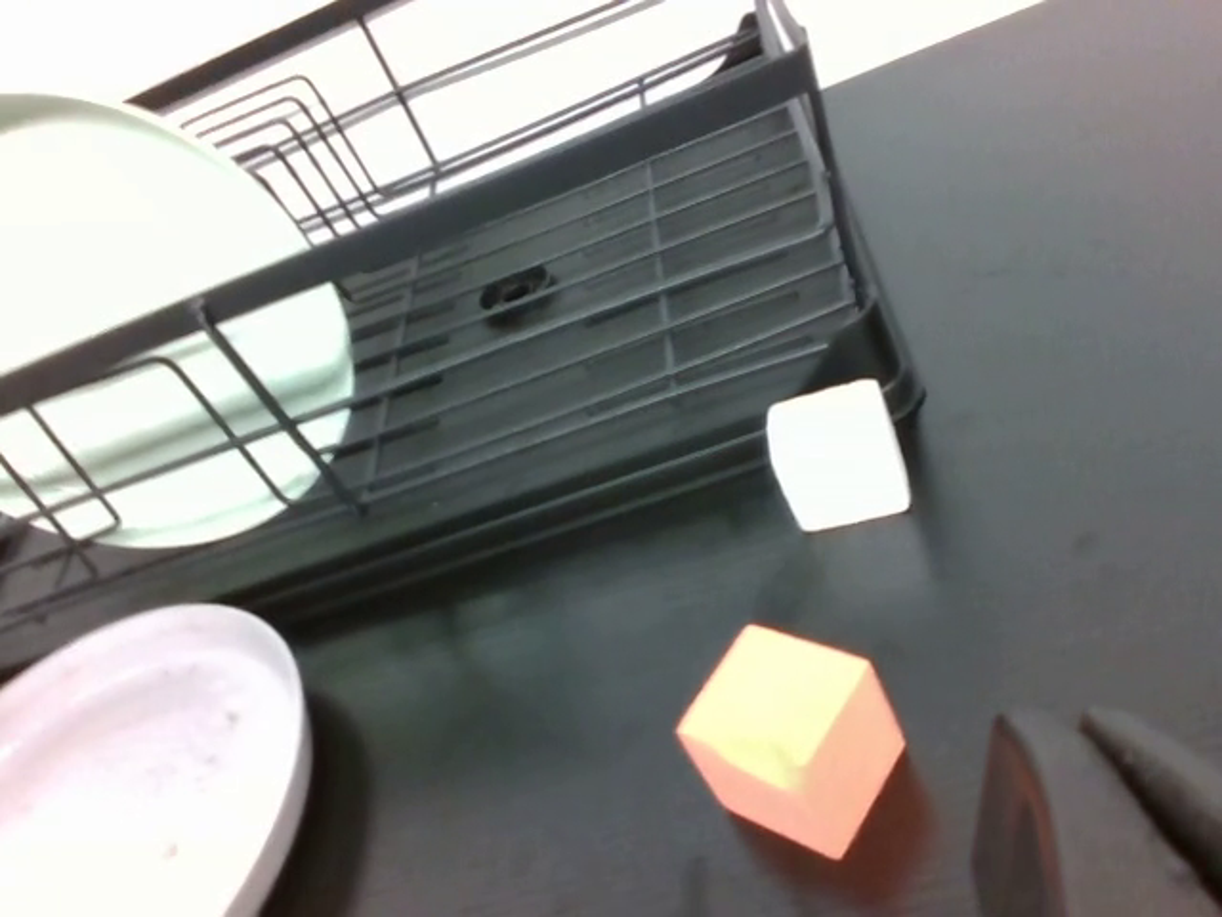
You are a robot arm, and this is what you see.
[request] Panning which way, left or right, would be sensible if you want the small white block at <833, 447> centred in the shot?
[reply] Right
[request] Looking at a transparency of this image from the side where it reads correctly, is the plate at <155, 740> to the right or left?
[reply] Left
